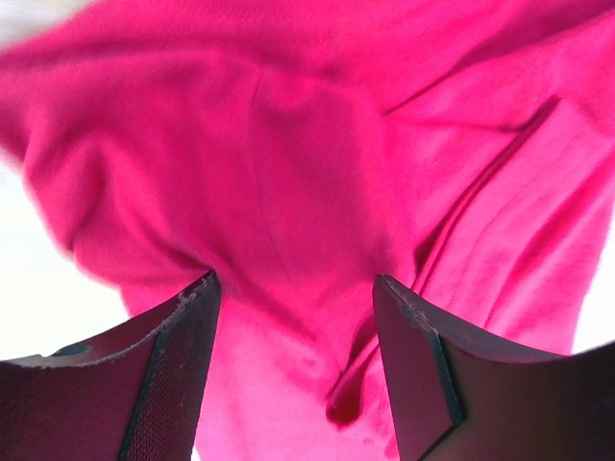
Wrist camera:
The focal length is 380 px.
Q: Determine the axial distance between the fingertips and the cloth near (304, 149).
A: 2.6 cm.
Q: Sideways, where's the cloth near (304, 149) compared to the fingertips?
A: 0.2 cm to the right.
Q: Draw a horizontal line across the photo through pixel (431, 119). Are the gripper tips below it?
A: Yes.
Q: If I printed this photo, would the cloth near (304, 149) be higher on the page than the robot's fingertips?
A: Yes.
